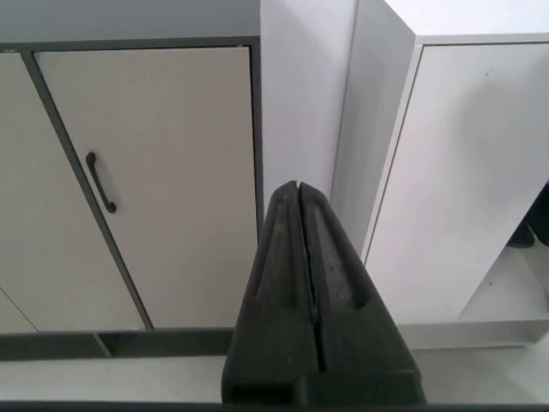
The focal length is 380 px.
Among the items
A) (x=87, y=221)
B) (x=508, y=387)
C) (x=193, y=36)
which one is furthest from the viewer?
(x=508, y=387)

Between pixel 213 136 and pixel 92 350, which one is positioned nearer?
pixel 213 136

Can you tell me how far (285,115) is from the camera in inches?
30.35

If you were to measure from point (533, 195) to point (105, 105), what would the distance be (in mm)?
628

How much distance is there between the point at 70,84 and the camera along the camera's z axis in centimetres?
43.7

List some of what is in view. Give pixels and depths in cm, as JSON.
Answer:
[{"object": "dark cabinet", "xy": [132, 172], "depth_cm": 52.4}]

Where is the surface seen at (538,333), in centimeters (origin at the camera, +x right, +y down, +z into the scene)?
(62.9, 30.5, 88.9)

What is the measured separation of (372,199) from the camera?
23.04 inches

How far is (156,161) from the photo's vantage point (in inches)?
20.26

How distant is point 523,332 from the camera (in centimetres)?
90.0

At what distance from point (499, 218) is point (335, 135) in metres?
0.352

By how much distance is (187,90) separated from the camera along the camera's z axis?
447 millimetres

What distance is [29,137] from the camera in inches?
18.91

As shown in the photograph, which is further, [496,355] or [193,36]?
[496,355]

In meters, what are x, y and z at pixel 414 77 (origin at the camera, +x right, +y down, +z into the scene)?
(0.163, -0.150, 0.439)

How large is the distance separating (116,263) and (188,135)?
0.310 metres

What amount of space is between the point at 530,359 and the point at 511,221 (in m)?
0.518

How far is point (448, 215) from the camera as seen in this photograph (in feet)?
1.971
